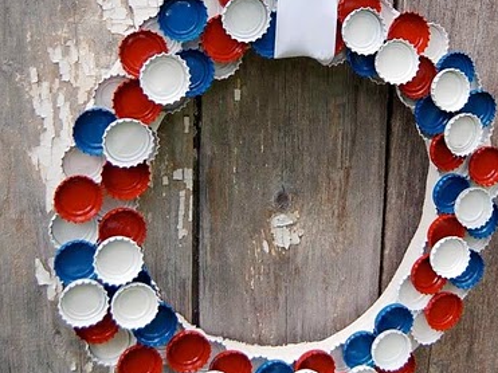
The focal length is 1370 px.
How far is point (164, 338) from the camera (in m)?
0.908
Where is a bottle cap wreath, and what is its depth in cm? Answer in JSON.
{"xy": [286, 31], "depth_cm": 89.8}
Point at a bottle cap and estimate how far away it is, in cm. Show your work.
Pixel: (117, 260)
Edges: (105, 283), (130, 239)
Size in pixels = √((130 − 105)² + (283 − 239)²) = 51 px
Real size ≈ 3.3 cm
Depth = focal length × real size ÷ size in pixels = 1370 × 3.3 ÷ 51 = 88.6 cm
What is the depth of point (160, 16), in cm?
88.9
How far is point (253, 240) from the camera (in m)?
0.968
